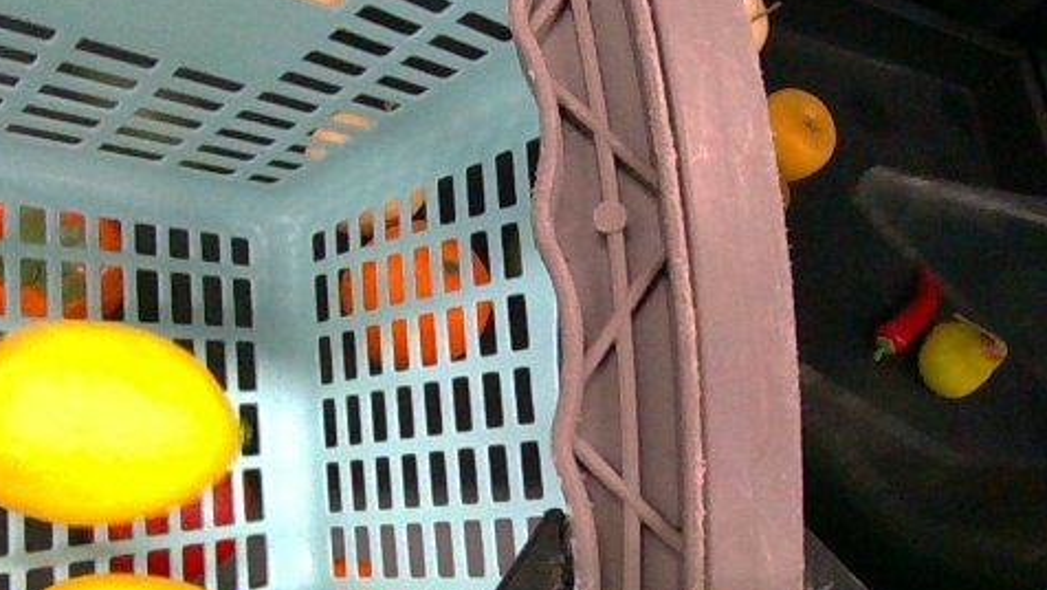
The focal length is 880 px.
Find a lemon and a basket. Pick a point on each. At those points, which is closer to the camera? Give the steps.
Lemon: at (75, 423), depth ≈ 25.6 cm
Basket: at (207, 119), depth ≈ 29.9 cm
Depths: 25.6 < 29.9
Answer: lemon
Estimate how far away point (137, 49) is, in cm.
25.9
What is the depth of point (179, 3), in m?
0.242
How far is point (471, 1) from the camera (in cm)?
25.4
